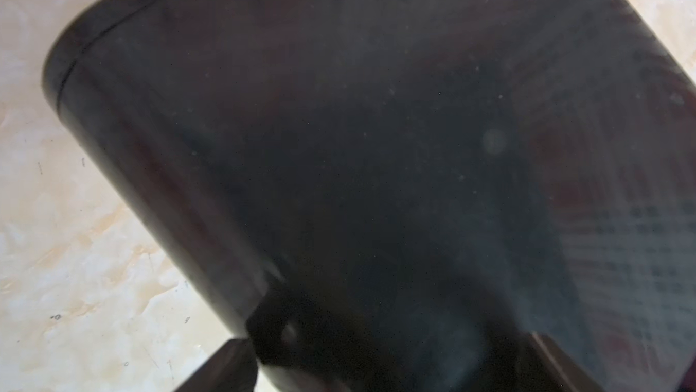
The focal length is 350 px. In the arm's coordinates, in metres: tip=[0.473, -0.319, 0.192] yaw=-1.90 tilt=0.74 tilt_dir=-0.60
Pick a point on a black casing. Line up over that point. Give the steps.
Black casing: pixel (394, 119)
Where the gripper would land: (383, 353)
Gap right in the picture ≈ 0.003 m
Gap up in the picture ≈ 0.062 m
Picture right, in the arm's axes = (cos(yaw), sin(yaw)) = (cos(-1.90), sin(-1.90)) = (-0.323, -0.946)
Picture up, in the arm's axes = (-sin(yaw), cos(yaw)) = (0.946, -0.323)
Move = gap right × picture right + gap up × picture up = 0.003 × (-0.323, -0.946) + 0.062 × (0.946, -0.323) = (0.058, -0.023) m
New position = tip + move = (0.473, -0.319) + (0.058, -0.023) = (0.531, -0.342) m
Distance to move = √(0.058² + (-0.023)²) = 0.062 m
Lined up before moving (within 0.02 m)? 0.062 ≥ 0.02, so no
